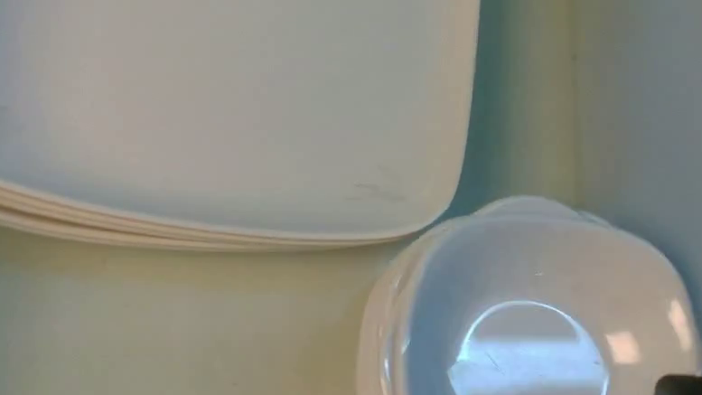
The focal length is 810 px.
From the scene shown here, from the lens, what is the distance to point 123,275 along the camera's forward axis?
1.244 feet

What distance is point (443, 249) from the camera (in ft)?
1.01

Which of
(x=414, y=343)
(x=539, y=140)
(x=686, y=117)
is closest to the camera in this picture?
(x=414, y=343)

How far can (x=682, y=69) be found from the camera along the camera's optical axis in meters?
0.36

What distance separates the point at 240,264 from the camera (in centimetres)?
38.8

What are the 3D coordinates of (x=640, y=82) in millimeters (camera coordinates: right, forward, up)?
(142, 394, 57)

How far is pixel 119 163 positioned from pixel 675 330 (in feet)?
0.78

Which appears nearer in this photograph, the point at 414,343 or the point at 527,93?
the point at 414,343

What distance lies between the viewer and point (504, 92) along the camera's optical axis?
449 millimetres

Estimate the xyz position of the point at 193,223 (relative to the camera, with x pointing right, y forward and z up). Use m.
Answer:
(-0.064, 0.340, -0.011)

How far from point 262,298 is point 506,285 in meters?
0.12

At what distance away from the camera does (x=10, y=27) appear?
0.36 metres

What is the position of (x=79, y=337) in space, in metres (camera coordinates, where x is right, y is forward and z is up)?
(-0.118, 0.367, -0.061)

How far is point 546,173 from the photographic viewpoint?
0.44 metres

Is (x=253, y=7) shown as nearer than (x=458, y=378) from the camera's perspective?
No

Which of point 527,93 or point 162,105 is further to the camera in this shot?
point 527,93

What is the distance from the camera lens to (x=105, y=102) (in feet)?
1.18

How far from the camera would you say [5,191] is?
324 millimetres

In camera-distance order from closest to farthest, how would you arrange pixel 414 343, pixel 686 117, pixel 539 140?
1. pixel 414 343
2. pixel 686 117
3. pixel 539 140

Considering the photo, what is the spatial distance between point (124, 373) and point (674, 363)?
23.4 cm

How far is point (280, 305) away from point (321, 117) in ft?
0.30

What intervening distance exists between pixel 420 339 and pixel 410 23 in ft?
0.56
